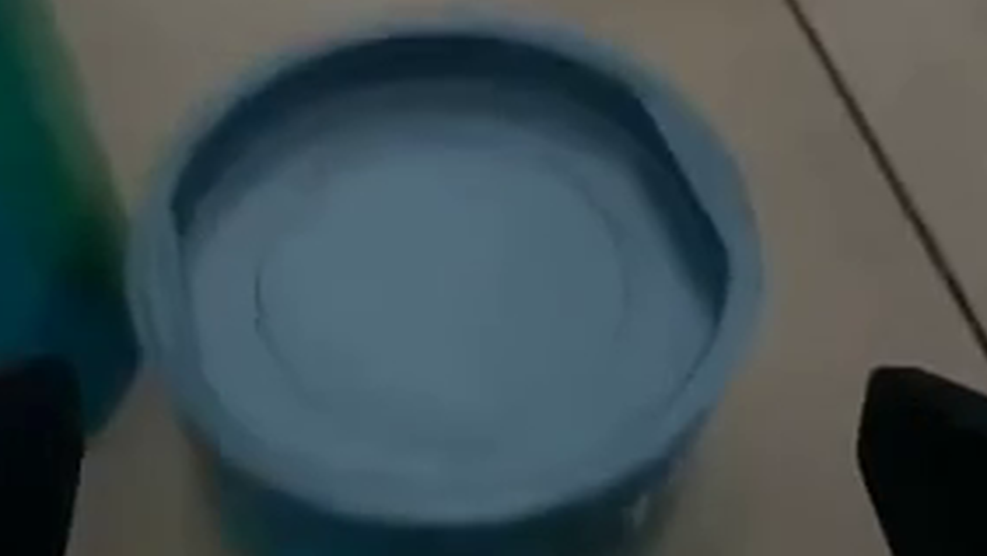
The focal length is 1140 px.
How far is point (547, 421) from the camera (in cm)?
11.1
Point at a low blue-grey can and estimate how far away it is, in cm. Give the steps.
Position in the image: (442, 305)
Opposite edges: (159, 180), (691, 446)
Size in pixels = √((691 − 159)² + (446 − 180)²) = 595 px
Real size ≈ 6.2 cm
Distance from the camera = focal length × real size / size in pixels = 1140 × 6.2 / 595 = 11.9 cm
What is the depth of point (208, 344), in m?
0.118
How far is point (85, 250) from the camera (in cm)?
12.7
